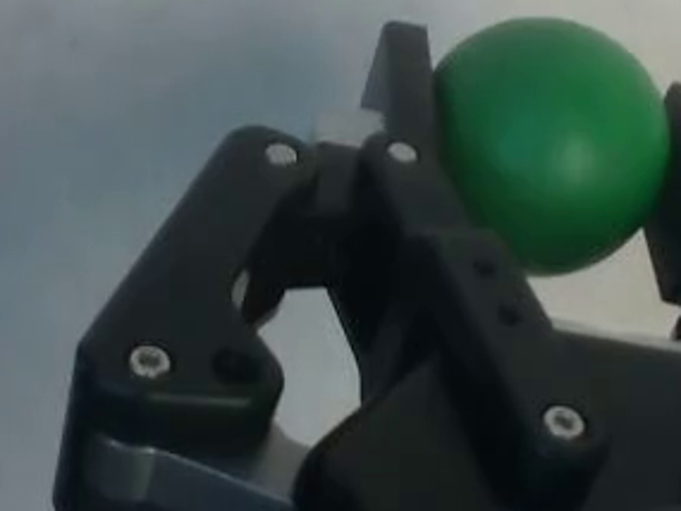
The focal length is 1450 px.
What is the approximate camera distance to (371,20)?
343 mm

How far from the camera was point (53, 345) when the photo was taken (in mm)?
390

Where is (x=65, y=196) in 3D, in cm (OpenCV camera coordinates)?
(-6.9, -1.5, 36.6)

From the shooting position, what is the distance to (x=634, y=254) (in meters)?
0.38

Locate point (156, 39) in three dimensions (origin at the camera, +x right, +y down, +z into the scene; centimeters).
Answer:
(-4.3, -5.0, 34.4)

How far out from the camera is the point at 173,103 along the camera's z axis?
0.35 meters

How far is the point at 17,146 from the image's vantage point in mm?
358

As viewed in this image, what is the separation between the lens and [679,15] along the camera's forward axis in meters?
0.34

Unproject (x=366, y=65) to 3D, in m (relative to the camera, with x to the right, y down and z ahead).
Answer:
(0.006, -0.045, 0.348)

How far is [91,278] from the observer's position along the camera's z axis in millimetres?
379

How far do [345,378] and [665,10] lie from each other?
13.0 cm

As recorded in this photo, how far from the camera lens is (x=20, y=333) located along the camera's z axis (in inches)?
15.27

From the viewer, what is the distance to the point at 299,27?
1.126ft

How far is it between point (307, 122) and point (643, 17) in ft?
0.27
